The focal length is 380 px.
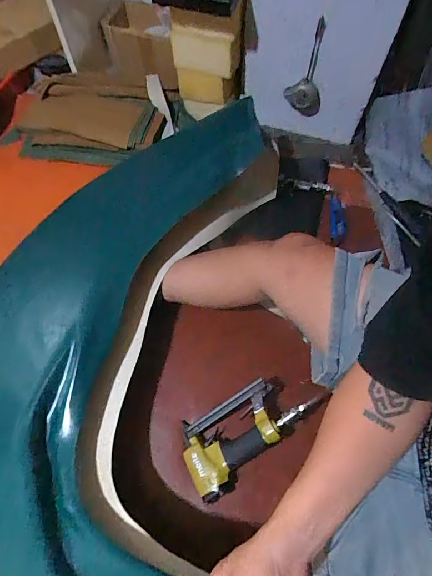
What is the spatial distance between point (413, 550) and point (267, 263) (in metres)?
0.423

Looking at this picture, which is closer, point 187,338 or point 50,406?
point 50,406

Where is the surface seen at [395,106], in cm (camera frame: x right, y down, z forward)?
(41.4, -41.9, 87.1)

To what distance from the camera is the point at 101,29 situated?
101.1 centimetres

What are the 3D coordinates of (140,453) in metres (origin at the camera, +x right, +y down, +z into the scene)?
(-0.156, 0.343, 0.785)

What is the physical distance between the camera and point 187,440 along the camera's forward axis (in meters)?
0.675

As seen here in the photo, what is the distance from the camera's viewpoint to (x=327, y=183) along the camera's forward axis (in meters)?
0.927

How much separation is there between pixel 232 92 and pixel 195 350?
0.669 metres

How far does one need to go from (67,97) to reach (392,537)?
3.834 feet

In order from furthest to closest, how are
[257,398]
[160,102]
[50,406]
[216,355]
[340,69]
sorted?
[160,102]
[340,69]
[216,355]
[257,398]
[50,406]

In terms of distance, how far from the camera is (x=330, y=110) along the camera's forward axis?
0.931m

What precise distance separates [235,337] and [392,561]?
0.440 metres

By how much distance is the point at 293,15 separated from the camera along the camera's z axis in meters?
0.800

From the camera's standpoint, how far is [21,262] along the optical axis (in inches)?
31.03

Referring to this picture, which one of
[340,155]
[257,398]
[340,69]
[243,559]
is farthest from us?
[340,155]

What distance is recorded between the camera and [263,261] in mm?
649

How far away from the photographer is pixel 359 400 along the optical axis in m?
0.407

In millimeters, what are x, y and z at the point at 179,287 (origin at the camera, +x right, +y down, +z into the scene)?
(-66, -2, 691)

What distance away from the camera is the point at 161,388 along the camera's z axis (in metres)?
0.740

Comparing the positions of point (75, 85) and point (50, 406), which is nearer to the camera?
point (50, 406)

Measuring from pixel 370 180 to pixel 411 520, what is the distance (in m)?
0.740

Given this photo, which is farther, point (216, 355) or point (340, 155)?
point (340, 155)

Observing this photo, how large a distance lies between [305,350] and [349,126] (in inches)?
23.21
